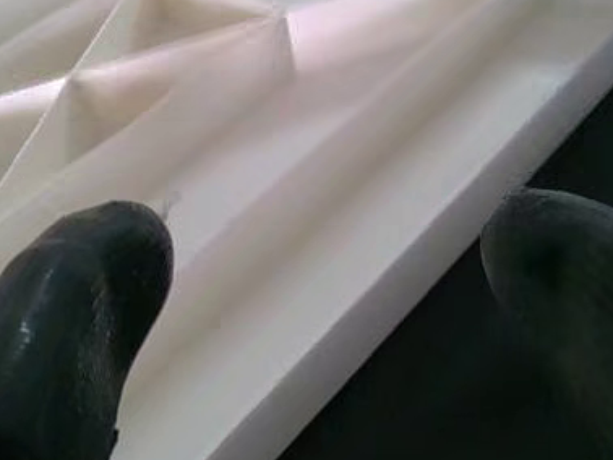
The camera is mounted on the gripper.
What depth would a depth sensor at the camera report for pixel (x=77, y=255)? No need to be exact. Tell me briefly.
Its depth is about 74 mm.

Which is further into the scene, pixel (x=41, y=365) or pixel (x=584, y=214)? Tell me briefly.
The farther one is pixel (x=584, y=214).

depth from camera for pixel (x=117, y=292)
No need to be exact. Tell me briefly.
Close to 79 mm.

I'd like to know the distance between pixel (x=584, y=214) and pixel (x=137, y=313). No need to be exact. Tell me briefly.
That's roughly 59 mm.

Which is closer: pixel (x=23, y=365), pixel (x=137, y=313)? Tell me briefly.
Looks like pixel (x=23, y=365).

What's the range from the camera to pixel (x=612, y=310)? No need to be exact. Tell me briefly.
It's roughly 75 mm from the lens.

